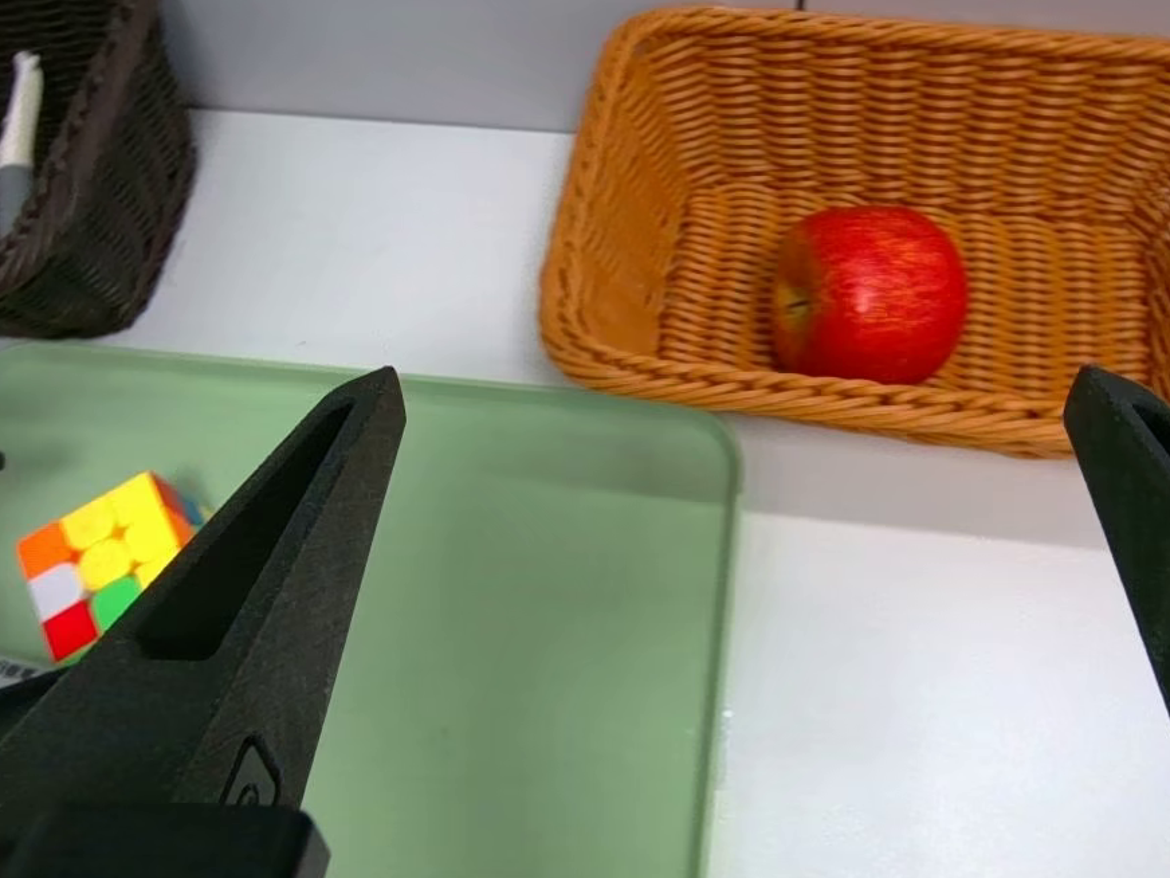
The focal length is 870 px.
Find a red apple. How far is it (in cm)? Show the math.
Position in the image: (868, 293)
Endpoints: (774, 282), (967, 303)
Size in pixels = √((967 − 774)² + (303 − 282)²) = 194 px
Physical size ≈ 7.7 cm
Distance = focal length × physical size / size in pixels = 870 × 7.7 / 194 = 34.5 cm
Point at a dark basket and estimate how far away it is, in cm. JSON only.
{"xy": [101, 211], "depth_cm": 38.6}
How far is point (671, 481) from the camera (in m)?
0.391
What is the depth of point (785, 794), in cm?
33.4
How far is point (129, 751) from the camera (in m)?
0.064
